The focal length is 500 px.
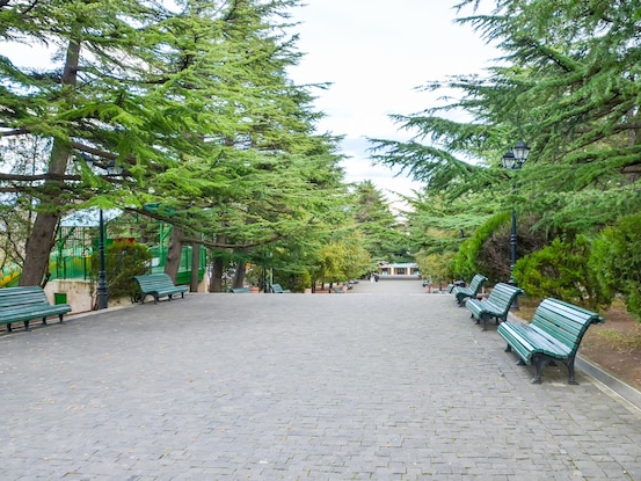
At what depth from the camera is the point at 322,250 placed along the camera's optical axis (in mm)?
31397

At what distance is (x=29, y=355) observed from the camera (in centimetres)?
784

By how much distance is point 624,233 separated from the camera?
21.9 feet

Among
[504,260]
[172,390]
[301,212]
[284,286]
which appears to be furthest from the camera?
[284,286]

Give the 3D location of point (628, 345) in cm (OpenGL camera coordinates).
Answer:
(476, -163, -773)

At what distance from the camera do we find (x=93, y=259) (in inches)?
590

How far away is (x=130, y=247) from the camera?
15.1 metres

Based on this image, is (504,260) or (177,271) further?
(177,271)

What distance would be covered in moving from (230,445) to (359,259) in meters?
35.2

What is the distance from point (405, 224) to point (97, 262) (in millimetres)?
35853

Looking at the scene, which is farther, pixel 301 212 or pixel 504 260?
pixel 301 212

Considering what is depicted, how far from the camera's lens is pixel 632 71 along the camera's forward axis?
5980 mm

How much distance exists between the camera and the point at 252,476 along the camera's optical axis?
145 inches

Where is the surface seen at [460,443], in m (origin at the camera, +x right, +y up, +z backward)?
(1.21, -1.75, -4.29)

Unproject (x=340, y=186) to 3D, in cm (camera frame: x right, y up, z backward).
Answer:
(97, 270, -2456)

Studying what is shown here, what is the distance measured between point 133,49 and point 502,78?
886cm

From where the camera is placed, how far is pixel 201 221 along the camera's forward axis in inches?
600

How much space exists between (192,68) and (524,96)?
7.18 metres

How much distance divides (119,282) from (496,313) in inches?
422

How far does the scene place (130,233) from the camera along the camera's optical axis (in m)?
24.1

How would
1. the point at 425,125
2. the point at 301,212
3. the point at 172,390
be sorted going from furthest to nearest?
the point at 301,212, the point at 425,125, the point at 172,390

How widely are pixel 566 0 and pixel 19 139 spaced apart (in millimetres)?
15818

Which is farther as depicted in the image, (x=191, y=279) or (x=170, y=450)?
(x=191, y=279)
